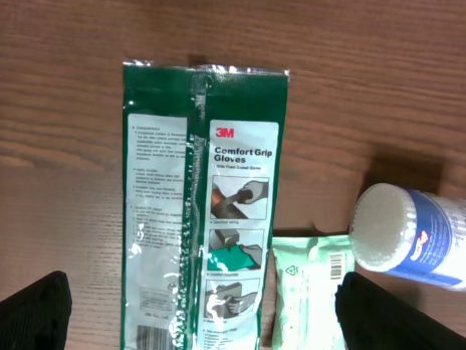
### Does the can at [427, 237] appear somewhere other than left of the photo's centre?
yes

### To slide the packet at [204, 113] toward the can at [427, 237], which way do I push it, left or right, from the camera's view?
right

